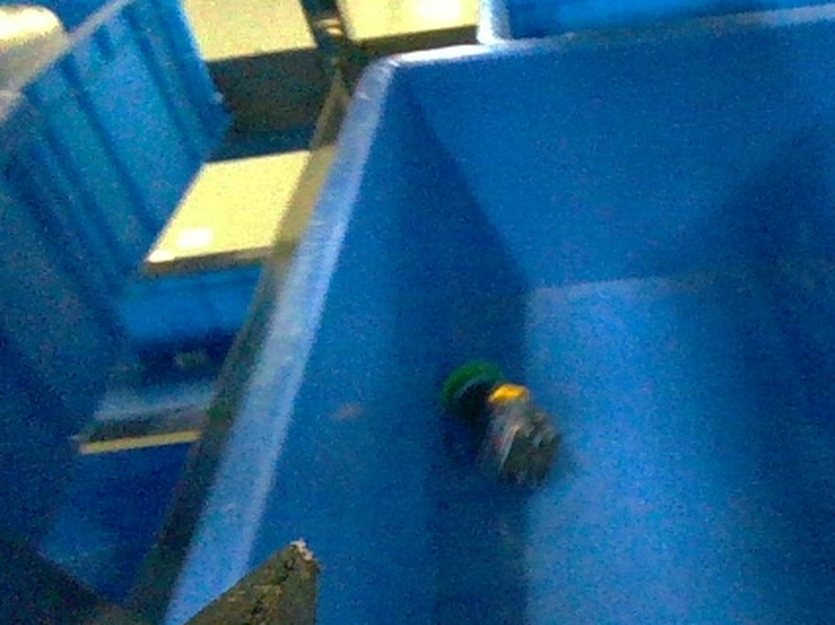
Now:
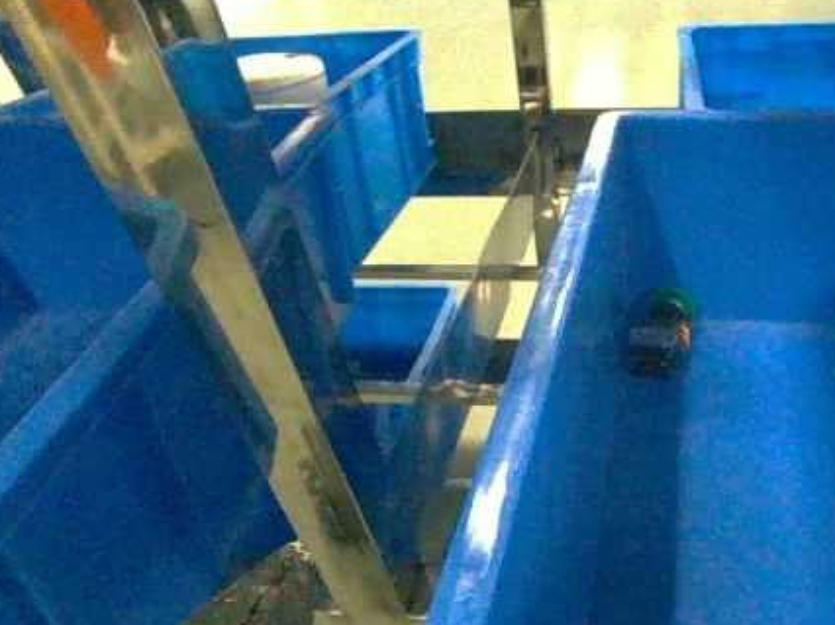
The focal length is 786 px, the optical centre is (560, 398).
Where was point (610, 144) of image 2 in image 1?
[381, 107]
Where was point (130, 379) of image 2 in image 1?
out of view
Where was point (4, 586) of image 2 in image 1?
out of view
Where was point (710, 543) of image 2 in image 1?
[565, 588]
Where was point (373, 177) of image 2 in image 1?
[137, 156]
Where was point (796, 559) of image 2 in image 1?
[666, 592]
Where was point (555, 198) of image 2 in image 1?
hidden
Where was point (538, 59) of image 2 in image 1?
out of view
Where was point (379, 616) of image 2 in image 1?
out of view
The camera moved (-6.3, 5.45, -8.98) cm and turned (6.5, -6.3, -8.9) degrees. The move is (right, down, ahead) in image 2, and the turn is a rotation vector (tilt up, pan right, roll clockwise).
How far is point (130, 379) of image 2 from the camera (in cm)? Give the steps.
In image 1: out of view, so can't triangulate
Depth by eye ~ 34.4 cm
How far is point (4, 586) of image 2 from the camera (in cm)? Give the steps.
In image 1: out of view, so can't triangulate
Depth by eye ~ 28.3 cm
